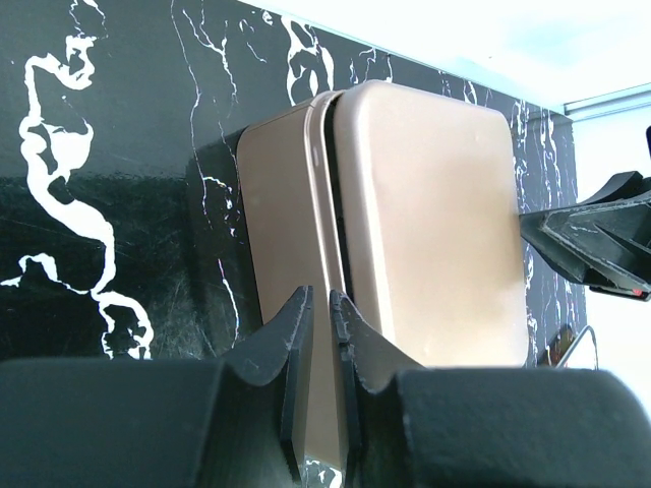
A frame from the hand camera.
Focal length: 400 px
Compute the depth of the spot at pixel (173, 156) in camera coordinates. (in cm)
17.6 centimeters.

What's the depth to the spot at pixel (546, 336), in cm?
51.9 centimeters.

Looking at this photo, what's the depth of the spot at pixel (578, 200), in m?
0.686 meters.

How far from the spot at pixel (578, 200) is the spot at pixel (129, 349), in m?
0.749 meters.

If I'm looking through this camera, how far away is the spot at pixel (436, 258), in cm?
19.5 centimeters.

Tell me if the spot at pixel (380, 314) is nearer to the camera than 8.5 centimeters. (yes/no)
No.

